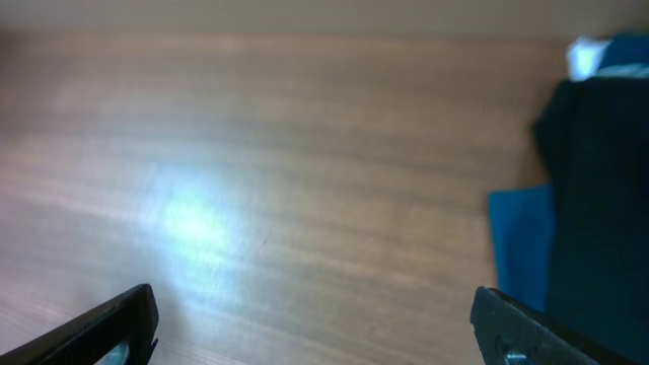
- Is the black garment at pixel <591, 128> to the gripper's left or to its right? Return JSON.
- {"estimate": "right"}
- how far ahead of the gripper tips is the black garment at pixel <591, 128> along its axis
Report lengths in centimeters. Return JSON.
- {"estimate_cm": 29.7}
